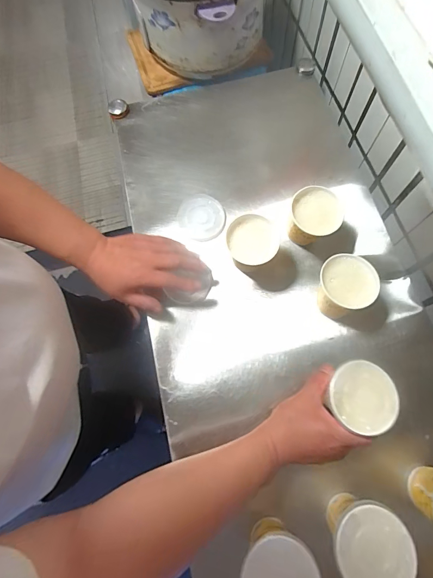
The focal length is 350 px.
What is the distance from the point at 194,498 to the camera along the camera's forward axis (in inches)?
15.21

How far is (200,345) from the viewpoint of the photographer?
739mm

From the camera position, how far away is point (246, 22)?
636mm

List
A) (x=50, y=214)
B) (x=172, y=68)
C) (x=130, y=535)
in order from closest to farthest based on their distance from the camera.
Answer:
1. (x=130, y=535)
2. (x=50, y=214)
3. (x=172, y=68)

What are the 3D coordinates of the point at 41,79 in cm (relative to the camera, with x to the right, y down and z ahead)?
(-76.5, -92.8, 140.8)

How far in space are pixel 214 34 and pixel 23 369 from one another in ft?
2.251

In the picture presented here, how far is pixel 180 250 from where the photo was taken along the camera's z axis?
0.512 m

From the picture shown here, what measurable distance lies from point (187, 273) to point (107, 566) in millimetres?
307

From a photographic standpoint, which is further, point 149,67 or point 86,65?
point 86,65

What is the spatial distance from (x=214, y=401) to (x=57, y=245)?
0.308 meters

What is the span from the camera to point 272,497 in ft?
1.721

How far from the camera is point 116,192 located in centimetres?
122.7

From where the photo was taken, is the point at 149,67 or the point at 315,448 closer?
the point at 315,448

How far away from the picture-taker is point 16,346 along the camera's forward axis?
0.335m

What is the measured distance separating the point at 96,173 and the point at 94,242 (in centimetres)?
89.8

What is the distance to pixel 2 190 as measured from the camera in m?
0.395

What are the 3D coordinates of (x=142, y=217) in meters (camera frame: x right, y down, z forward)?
(-0.130, -0.134, 0.612)

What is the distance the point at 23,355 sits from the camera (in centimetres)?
34.1

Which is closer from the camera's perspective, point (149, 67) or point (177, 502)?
point (177, 502)

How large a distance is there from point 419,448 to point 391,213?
1.300ft

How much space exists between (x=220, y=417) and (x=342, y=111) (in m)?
0.636

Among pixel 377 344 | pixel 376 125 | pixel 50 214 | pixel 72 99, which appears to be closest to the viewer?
pixel 50 214

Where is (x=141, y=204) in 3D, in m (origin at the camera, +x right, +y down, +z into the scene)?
(-0.134, -0.158, 0.617)
